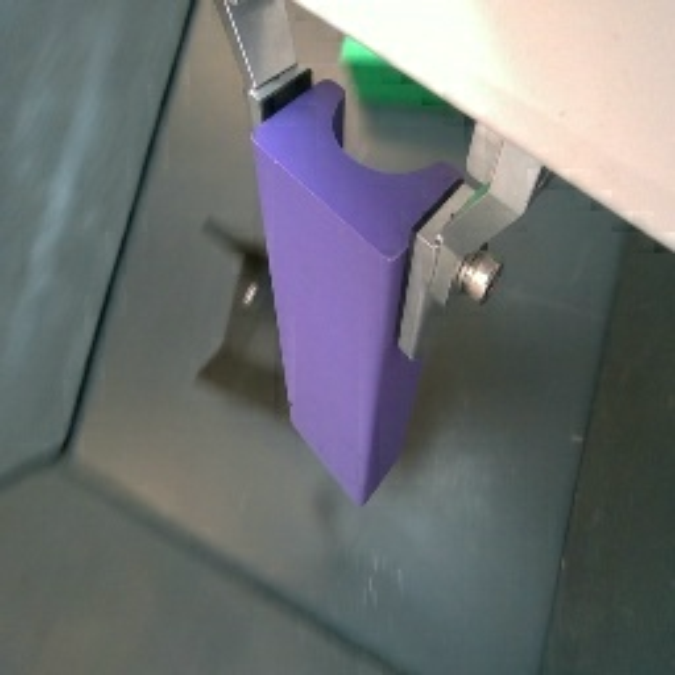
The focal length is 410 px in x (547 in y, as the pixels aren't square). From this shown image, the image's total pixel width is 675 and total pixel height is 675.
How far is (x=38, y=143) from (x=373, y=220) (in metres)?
0.49

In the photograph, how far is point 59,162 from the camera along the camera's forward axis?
1.490 ft

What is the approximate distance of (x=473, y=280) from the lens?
99mm

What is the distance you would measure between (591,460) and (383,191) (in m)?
0.27

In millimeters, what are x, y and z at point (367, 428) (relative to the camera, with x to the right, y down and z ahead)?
(16, 29, 176)

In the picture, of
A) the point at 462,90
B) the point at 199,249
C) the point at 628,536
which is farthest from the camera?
the point at 199,249

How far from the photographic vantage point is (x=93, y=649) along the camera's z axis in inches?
13.27

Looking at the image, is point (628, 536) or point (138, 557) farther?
point (138, 557)

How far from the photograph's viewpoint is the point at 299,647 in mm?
334

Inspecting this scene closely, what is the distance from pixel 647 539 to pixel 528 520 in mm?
77

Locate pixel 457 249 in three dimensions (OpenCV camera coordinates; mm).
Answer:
(30, -16, 97)

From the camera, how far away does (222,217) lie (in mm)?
448

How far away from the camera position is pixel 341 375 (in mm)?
166

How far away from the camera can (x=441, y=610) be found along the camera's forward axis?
324 mm

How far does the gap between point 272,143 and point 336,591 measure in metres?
0.31

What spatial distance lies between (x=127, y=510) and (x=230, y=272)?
214 millimetres

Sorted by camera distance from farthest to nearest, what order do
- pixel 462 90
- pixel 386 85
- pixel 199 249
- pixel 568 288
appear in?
pixel 199 249 > pixel 386 85 > pixel 568 288 > pixel 462 90

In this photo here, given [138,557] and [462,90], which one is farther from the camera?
[138,557]

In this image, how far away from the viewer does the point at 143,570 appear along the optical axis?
0.38 m

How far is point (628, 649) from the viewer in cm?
24.7

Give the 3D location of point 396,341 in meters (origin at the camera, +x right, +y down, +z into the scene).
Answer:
(0.022, 0.001, 0.138)

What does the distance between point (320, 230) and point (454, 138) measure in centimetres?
30.1

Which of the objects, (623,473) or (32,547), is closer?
(623,473)
